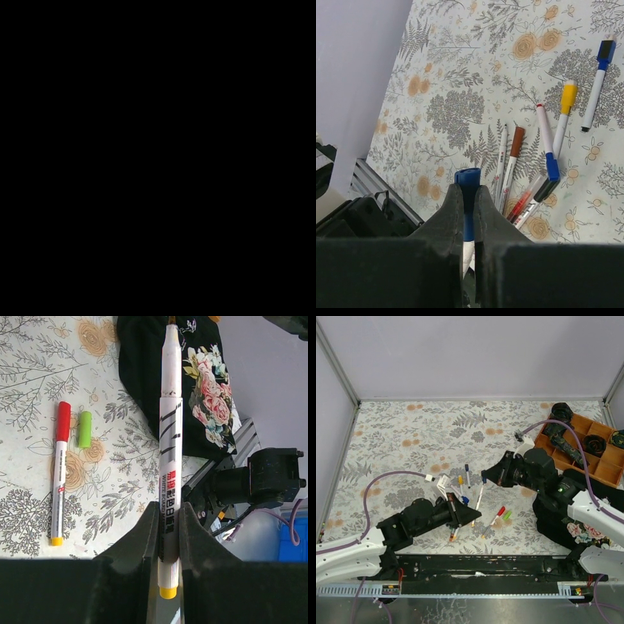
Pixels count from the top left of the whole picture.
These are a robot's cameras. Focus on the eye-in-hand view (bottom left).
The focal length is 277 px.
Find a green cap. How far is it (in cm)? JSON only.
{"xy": [84, 429], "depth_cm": 29.5}
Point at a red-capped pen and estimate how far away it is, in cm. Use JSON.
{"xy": [59, 476], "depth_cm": 26.1}
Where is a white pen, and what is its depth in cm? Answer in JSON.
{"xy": [170, 431], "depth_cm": 11.7}
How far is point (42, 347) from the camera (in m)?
0.279
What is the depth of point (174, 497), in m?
0.120
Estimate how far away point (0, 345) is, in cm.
24.6
